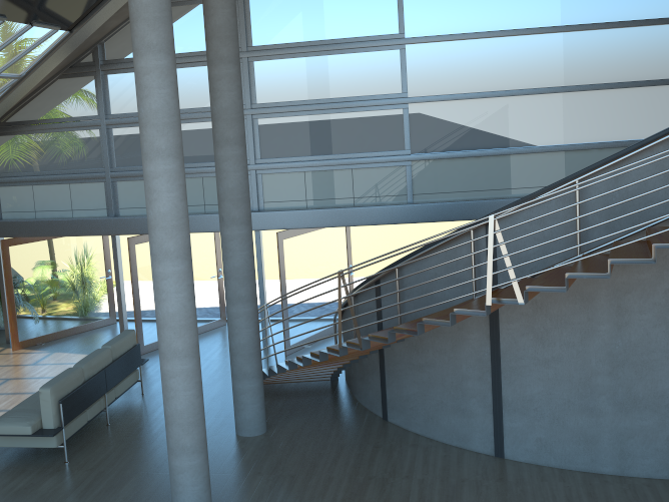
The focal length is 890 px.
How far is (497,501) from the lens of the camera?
8.64 m

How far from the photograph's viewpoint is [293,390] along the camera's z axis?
40.4 ft

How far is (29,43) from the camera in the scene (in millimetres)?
12345

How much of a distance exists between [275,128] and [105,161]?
9.81ft

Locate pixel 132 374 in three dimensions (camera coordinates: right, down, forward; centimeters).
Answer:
(-281, 172, 1224)

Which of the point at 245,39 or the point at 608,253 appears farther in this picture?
the point at 245,39

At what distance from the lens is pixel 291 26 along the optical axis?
13.7m

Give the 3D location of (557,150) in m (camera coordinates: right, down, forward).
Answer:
(3.37, -1.53, 13.77)

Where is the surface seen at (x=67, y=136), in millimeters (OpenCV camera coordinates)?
(-4540, -1943, 14791)

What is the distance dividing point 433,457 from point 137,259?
21.8 feet

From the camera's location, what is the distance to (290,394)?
12142mm

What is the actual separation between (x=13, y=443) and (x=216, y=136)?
4.23 m

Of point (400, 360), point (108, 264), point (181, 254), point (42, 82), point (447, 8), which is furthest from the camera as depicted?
point (108, 264)

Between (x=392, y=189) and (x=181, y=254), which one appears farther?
(x=392, y=189)

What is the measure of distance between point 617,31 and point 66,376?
937 cm

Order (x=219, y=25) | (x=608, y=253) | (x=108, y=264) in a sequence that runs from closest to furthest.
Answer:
1. (x=608, y=253)
2. (x=219, y=25)
3. (x=108, y=264)

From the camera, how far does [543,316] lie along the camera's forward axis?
9140 millimetres

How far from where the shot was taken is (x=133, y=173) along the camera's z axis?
1453 cm

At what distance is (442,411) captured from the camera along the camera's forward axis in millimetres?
10094

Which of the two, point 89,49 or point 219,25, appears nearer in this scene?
point 219,25

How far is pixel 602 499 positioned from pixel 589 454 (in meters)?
0.65

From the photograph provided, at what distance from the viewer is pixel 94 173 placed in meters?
14.7

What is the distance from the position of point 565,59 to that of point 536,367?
6110 millimetres
